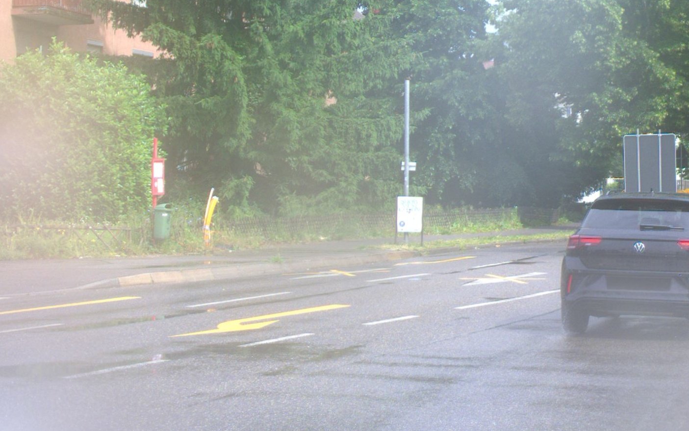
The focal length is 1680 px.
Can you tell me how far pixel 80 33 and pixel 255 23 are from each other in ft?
22.0

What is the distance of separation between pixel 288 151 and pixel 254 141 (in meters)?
1.37

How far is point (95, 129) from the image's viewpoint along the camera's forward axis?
143ft

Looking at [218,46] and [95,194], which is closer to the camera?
[95,194]

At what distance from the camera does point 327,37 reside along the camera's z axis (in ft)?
158

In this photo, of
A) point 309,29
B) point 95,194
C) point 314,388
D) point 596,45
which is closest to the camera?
point 314,388

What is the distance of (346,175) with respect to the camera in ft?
160

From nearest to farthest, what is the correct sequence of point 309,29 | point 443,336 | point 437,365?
point 437,365, point 443,336, point 309,29

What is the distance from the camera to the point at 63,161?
142 feet

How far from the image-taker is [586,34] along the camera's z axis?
59.2 meters

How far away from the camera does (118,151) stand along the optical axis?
144ft

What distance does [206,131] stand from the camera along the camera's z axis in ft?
155

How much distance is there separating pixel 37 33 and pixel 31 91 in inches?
295

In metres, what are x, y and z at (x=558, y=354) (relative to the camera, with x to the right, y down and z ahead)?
(2.17, 1.40, 17.04)

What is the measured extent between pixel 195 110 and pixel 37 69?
4578mm

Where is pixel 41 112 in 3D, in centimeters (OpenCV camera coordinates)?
(-788, -265, 4391)

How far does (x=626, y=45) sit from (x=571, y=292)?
39172mm

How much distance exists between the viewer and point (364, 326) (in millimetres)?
19010

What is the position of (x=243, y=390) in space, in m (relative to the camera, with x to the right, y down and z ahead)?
(-0.77, 1.32, 12.81)

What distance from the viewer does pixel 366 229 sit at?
145 feet

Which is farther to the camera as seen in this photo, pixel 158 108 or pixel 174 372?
pixel 158 108

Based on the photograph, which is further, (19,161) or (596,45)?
(596,45)

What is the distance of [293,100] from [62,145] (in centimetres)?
677
